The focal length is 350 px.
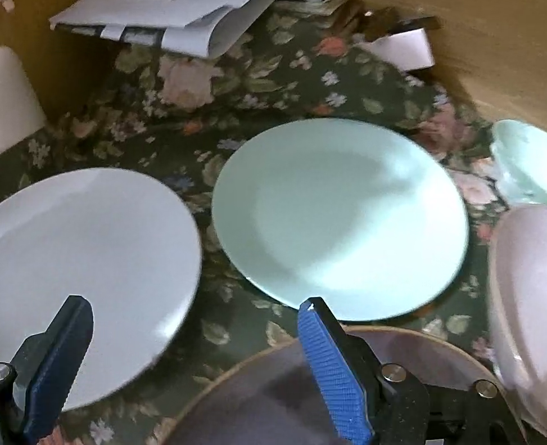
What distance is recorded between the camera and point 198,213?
0.251m

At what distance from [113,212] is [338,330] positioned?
199mm

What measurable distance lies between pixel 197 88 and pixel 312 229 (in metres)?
0.155

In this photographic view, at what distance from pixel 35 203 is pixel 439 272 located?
30.3cm

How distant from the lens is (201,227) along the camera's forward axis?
0.795ft

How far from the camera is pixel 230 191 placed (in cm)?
25.2

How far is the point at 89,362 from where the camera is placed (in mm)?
161

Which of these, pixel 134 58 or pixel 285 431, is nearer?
pixel 285 431

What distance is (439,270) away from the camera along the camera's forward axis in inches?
7.98

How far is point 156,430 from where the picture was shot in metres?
0.144

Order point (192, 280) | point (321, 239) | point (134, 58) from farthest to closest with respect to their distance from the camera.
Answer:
point (134, 58) → point (321, 239) → point (192, 280)

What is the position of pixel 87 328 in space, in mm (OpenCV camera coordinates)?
(-53, 32, 88)

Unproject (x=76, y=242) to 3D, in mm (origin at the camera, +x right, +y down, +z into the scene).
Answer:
(-142, 15, 223)

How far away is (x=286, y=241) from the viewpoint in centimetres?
23.5

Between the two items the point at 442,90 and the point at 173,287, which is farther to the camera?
the point at 442,90

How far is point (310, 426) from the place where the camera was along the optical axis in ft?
0.496

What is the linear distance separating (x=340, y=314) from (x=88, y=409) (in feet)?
0.482

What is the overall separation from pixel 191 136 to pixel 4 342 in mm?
235

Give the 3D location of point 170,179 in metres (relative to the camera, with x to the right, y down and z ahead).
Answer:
(-0.084, -0.035, 0.274)

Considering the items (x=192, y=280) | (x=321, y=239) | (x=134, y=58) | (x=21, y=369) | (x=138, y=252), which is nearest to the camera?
(x=21, y=369)

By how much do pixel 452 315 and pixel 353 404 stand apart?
0.151 m

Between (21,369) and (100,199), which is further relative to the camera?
(100,199)

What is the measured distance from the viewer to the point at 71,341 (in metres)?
0.078
